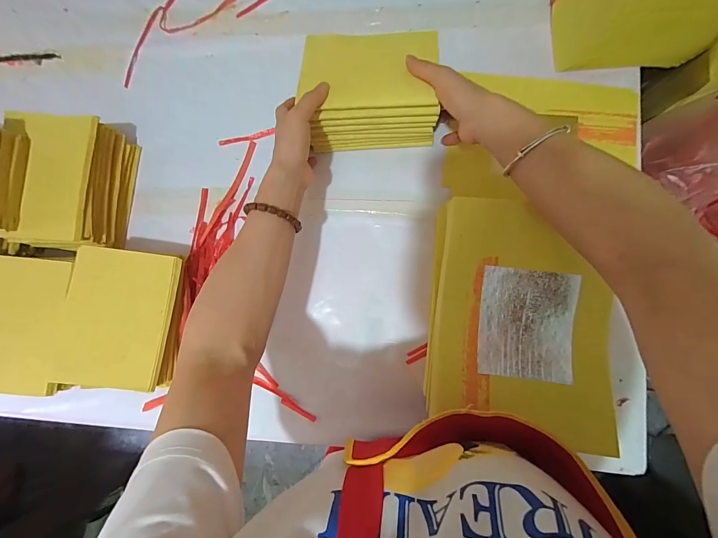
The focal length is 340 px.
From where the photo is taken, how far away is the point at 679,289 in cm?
19.0

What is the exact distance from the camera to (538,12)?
1.469 feet

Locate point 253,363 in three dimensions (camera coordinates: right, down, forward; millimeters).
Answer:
(-95, 85, 302)

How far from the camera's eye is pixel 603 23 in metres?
0.371

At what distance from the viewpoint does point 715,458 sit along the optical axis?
15.2 cm

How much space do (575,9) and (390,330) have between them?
456 mm

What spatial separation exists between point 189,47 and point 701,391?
26.18 inches

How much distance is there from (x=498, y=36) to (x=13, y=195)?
2.170 feet

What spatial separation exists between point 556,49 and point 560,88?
80mm

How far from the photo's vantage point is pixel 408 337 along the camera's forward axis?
0.438 m

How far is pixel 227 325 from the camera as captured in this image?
0.946 ft

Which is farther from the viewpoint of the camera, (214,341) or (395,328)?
(395,328)

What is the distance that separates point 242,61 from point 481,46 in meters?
0.352

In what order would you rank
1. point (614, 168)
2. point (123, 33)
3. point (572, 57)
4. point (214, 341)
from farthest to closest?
point (123, 33) → point (572, 57) → point (214, 341) → point (614, 168)

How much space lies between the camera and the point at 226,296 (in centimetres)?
29.4

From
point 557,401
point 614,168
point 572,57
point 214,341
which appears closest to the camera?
point 614,168

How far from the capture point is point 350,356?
1.457ft

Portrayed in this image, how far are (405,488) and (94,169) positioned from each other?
507 mm

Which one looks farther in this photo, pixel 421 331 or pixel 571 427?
pixel 421 331

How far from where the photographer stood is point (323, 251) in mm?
458

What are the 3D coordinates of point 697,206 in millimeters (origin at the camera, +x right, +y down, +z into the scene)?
(446, -83, 443)

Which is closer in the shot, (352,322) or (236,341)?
(236,341)

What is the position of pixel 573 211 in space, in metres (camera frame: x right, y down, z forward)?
(0.158, -0.043, 0.248)
